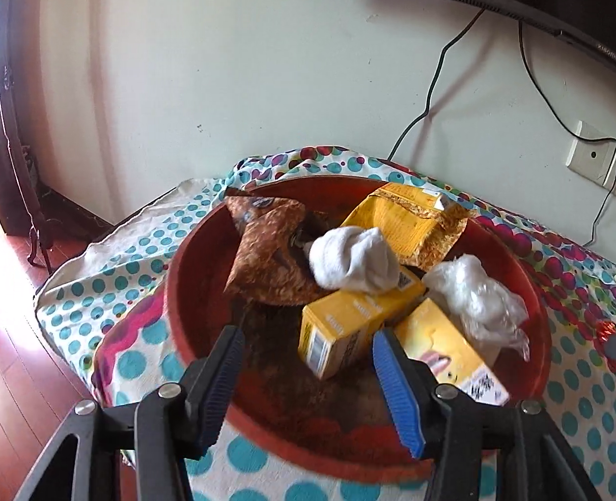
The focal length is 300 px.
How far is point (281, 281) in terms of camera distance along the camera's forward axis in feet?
0.688

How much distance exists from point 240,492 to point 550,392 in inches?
10.24

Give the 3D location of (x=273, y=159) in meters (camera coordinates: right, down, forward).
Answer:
(-0.059, -0.157, 0.501)

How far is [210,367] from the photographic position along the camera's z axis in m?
0.089

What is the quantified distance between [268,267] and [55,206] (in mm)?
1848

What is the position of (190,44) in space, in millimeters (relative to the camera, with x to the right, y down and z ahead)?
(-265, -465, 527)

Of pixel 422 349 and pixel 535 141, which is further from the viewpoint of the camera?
pixel 535 141

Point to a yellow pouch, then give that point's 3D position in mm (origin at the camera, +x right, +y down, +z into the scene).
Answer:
[406, 219], at (93, -30, 275)

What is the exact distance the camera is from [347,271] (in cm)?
17.9

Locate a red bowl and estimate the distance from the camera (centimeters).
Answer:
[195, 305], 22.4 centimeters

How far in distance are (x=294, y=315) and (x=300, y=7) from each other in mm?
507

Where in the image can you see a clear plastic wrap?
(480,296)

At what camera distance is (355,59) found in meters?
0.427

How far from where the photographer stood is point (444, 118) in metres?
0.420

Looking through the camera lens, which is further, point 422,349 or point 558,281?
point 558,281

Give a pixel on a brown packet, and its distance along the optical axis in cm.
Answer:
(271,256), 20.6 cm

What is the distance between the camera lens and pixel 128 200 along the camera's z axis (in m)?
0.970

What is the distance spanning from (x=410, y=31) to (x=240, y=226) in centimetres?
40.4

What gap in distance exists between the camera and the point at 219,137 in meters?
0.638

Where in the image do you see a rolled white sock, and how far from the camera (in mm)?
(352, 258), 181 mm

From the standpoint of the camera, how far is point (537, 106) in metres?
0.329

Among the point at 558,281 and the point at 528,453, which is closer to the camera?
the point at 528,453
